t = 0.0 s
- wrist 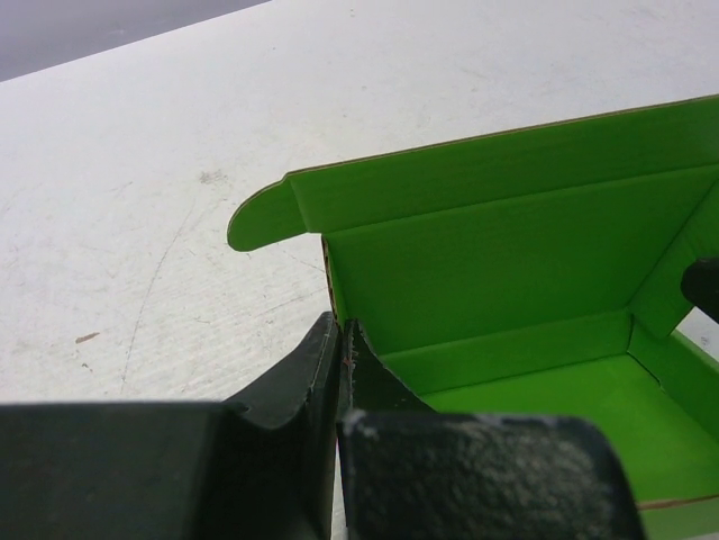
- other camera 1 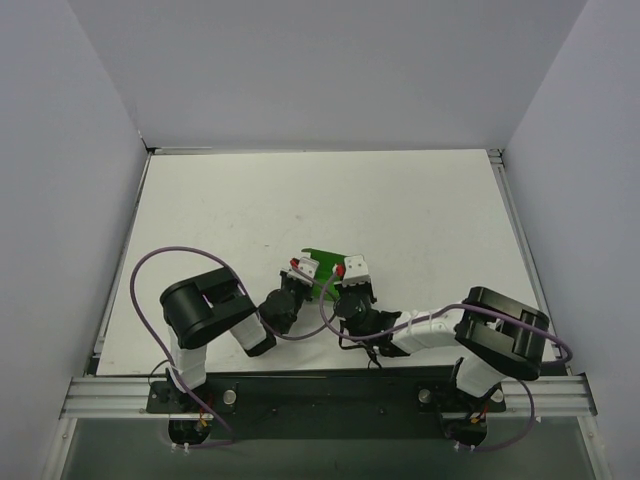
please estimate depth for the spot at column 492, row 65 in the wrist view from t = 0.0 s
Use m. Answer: Approx. 0.347 m
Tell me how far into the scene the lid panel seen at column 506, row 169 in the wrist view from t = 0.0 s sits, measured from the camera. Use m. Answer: Approx. 0.122 m
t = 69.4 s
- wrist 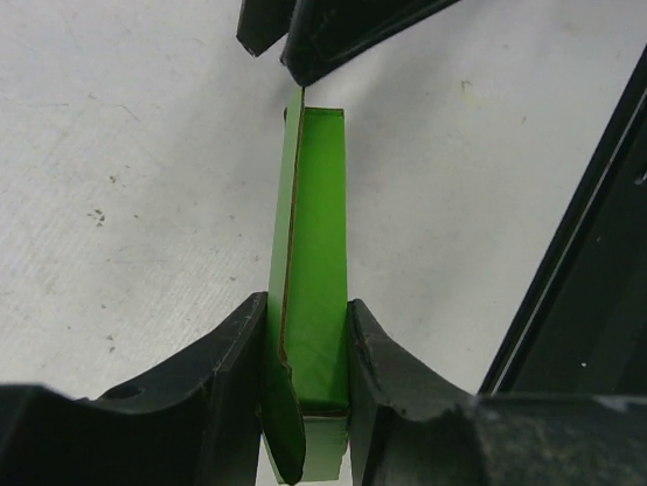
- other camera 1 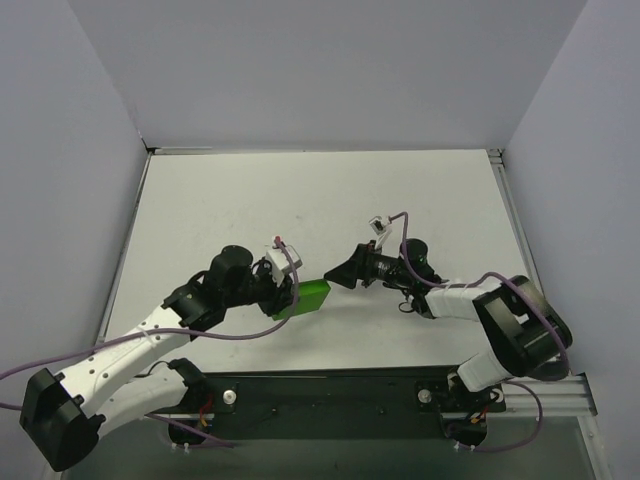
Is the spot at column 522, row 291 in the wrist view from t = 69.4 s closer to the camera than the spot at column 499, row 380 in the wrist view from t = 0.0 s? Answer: Nope
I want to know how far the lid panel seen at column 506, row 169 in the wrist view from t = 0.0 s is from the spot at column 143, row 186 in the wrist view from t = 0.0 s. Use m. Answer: Approx. 0.268 m
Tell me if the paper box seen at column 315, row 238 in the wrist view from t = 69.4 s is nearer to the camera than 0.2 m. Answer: Yep
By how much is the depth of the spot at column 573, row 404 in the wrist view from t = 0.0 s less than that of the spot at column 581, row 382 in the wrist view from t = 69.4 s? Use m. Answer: 0.115 m
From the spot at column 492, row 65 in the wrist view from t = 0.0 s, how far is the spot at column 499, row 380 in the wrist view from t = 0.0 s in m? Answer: Approx. 0.265 m
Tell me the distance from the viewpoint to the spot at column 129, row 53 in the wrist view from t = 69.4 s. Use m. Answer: Approx. 0.307 m
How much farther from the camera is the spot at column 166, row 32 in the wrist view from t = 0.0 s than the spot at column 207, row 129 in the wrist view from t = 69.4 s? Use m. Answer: 0.187 m
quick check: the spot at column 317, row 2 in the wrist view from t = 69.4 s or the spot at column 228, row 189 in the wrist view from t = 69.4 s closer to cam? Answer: The spot at column 317, row 2 in the wrist view from t = 69.4 s
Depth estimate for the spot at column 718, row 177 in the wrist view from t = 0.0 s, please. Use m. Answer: Approx. 0.136 m
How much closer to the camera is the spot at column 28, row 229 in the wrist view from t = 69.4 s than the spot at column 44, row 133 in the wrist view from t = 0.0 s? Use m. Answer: 0.083 m
